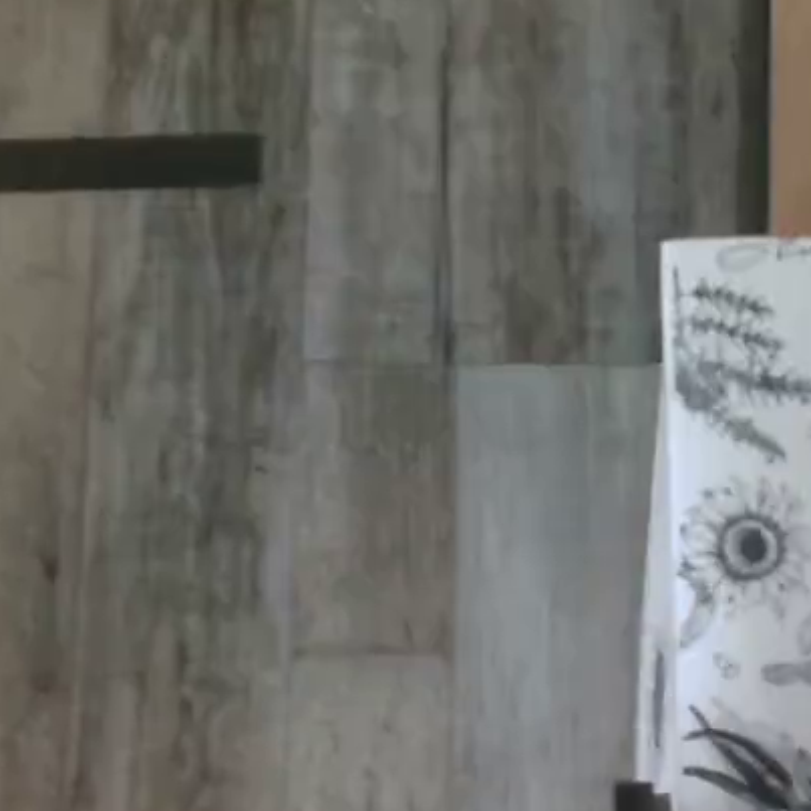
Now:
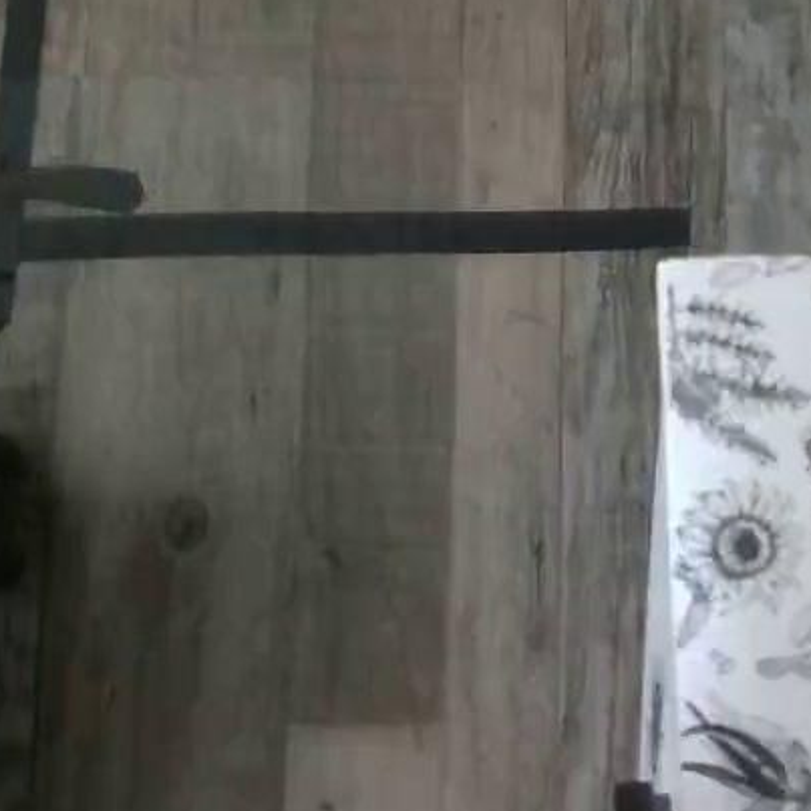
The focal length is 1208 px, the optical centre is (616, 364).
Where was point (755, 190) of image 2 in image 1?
[347, 109]
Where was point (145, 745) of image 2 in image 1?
out of view
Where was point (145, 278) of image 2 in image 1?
out of view
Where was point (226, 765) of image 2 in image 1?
out of view
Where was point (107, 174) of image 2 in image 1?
out of view
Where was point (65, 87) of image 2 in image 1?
out of view
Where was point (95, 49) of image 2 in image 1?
out of view
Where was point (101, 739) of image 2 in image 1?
out of view
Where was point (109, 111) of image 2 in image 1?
out of view
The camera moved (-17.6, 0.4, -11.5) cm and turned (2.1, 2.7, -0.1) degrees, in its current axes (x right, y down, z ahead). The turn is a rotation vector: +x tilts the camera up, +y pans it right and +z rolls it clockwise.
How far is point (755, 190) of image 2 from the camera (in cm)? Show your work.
Same point in image 1: (347, 109)
Lens distortion: small
Without the rotation = (347, 109) rotated by (-2.1, -2.7, 0.1) degrees = (289, 152)
Disparity in x = 289 - 755 = -466 px
Pixels from centre = 289 - 616 = -327 px
Depth = (focal length * move right - pixels from centre * move ahead) / disparity = (1208 * (-17.6) - (-327) * (-11.5)) / (-466) = (-21260.8 - 3760.5) / (-466) = -25021.3 / (-466) = 53.7 cm
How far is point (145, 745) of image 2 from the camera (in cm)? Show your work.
Same point in image 1: out of view, so can't triangulate
Estimated depth ≈ 49.5 cm
